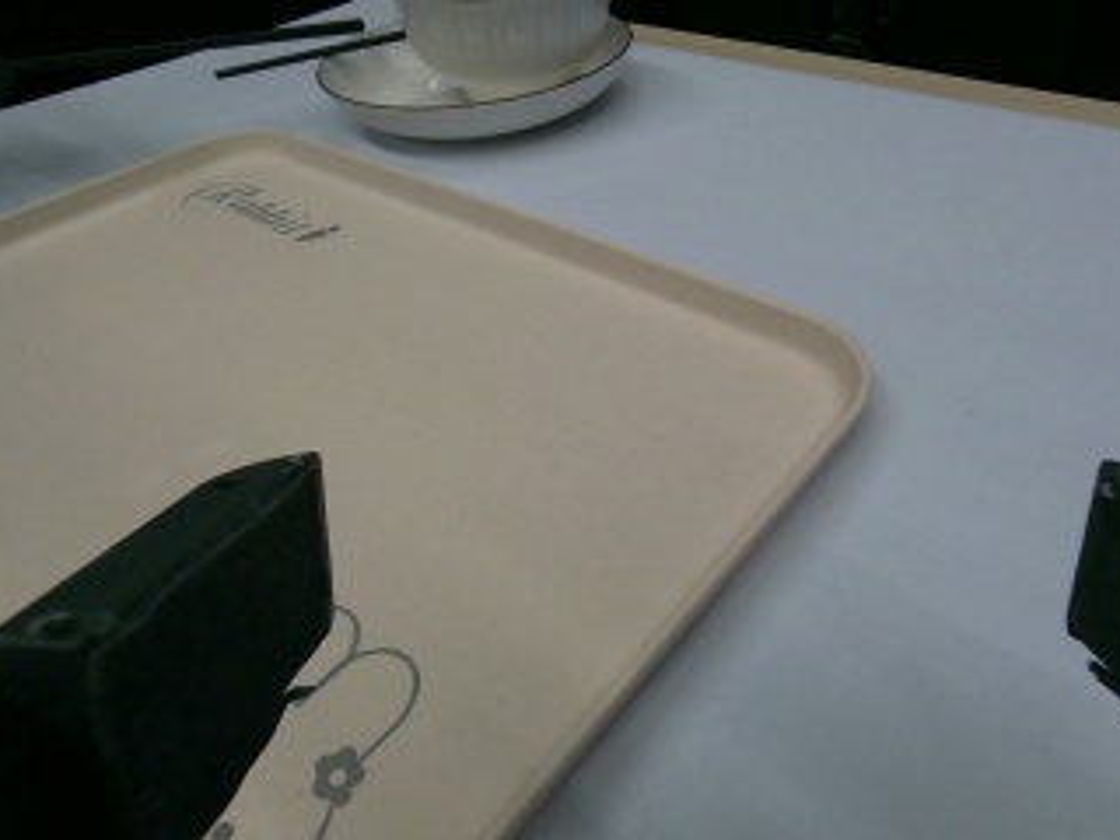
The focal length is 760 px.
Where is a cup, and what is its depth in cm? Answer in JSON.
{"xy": [505, 47], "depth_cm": 39.0}
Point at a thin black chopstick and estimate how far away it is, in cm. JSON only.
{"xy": [379, 40], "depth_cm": 44.5}
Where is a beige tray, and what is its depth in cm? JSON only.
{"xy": [575, 411], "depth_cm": 24.2}
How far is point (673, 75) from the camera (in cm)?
45.2
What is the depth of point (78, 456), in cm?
24.4
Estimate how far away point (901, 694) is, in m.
0.171
